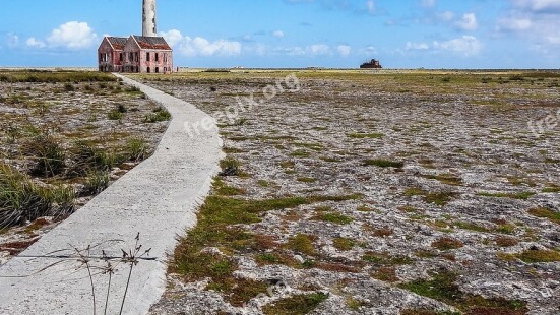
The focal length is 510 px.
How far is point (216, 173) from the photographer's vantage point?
389 inches

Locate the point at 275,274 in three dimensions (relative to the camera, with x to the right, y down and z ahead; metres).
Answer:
(-0.05, 1.22, 5.38)

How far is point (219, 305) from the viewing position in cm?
464

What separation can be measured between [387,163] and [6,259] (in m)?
8.17

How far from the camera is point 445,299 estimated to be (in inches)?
197

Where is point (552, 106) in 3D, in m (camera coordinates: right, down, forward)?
(15.83, -3.00, 30.09)

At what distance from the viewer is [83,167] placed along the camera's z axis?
999 cm

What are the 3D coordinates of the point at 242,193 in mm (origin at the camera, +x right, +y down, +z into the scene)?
(-649, 617, 8771)

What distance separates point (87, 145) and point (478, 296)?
8.67 m

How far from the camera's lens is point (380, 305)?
4780 millimetres

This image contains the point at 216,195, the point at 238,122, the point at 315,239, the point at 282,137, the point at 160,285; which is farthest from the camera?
the point at 238,122

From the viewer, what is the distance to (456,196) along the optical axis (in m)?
8.74

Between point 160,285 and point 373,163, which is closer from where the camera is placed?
point 160,285

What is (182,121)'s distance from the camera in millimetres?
17301

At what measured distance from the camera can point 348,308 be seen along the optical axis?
4.69 meters

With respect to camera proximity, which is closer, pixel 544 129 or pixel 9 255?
pixel 9 255

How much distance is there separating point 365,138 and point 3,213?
10.7 meters

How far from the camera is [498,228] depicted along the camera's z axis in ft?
23.3

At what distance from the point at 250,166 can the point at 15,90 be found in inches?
1117

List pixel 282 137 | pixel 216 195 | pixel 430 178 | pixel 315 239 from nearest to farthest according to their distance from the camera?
pixel 315 239 → pixel 216 195 → pixel 430 178 → pixel 282 137

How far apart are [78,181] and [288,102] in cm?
2242

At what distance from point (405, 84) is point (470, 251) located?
55.2 metres

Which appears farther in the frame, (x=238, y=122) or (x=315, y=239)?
(x=238, y=122)
